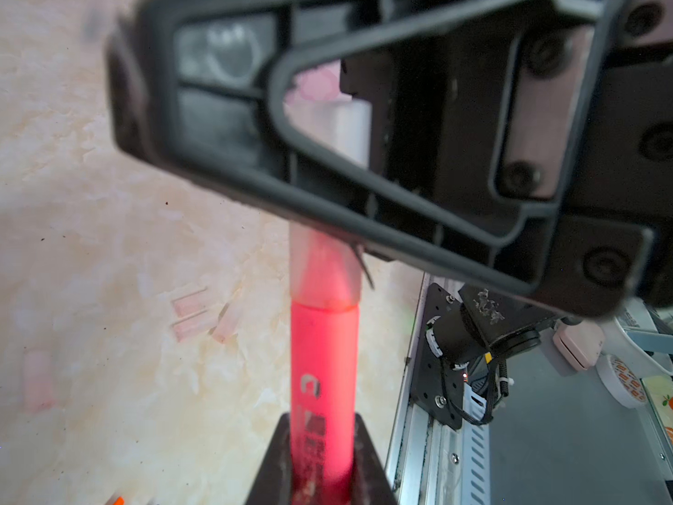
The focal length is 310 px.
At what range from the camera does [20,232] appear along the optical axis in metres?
0.245

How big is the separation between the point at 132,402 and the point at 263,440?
0.352ft

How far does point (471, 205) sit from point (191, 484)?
26.1 cm

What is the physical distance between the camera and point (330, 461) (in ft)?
0.214

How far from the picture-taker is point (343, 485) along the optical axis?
0.067 m

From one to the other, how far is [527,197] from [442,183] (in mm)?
17

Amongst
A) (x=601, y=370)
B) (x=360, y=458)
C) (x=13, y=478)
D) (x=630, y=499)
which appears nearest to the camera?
(x=360, y=458)

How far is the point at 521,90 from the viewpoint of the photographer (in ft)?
0.213

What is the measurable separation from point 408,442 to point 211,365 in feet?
0.712

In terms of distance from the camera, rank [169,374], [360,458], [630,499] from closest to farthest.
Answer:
[360,458] < [169,374] < [630,499]

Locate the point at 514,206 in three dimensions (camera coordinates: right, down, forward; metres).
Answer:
(0.036, -0.009, 0.065)

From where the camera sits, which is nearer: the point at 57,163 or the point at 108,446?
the point at 108,446

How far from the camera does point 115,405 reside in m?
0.218

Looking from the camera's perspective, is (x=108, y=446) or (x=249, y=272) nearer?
(x=108, y=446)

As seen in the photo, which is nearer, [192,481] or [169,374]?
[192,481]

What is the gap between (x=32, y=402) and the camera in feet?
0.641

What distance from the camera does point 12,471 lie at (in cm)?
17.5

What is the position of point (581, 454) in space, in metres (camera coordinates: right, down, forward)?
(0.352, 0.272, 0.465)

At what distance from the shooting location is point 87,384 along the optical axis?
0.710ft

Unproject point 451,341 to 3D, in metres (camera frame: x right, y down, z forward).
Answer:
(0.141, 0.103, 0.391)

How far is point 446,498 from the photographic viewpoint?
315mm

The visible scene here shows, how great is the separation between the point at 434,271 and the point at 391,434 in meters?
0.318

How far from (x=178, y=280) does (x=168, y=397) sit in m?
0.103
